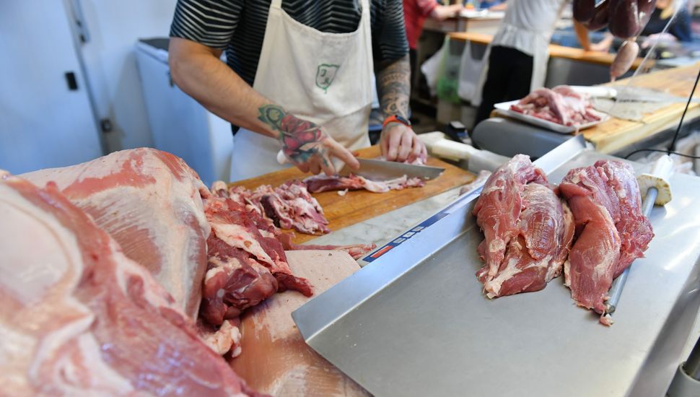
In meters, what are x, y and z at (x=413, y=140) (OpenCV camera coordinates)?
(0.41, -0.38, 2.75)

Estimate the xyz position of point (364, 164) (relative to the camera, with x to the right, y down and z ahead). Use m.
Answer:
(0.08, -0.21, 2.54)

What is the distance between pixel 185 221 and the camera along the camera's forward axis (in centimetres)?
121

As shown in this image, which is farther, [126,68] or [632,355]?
[126,68]

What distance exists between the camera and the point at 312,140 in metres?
2.29

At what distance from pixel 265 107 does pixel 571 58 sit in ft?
17.4

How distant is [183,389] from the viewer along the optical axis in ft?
2.65

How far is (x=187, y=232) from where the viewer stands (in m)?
1.19

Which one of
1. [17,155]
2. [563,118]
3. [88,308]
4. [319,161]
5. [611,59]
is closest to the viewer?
[88,308]

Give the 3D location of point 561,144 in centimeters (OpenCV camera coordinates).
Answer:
(132, -34, 264)

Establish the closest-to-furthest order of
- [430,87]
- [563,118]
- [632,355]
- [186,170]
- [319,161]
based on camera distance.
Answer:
[632,355] < [186,170] < [319,161] < [563,118] < [430,87]

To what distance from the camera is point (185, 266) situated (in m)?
1.12

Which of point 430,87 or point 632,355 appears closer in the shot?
point 632,355

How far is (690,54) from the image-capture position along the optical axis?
191 inches

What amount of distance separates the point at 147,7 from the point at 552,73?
5.73 m

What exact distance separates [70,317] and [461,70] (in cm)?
760

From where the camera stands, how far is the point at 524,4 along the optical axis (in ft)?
17.9

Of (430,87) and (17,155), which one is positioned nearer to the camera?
(17,155)

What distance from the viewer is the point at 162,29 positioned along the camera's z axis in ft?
18.4

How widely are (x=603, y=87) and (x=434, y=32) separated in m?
5.56

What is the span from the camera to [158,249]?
1.09 meters

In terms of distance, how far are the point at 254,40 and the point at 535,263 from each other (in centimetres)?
202

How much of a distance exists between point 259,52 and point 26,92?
3.56m
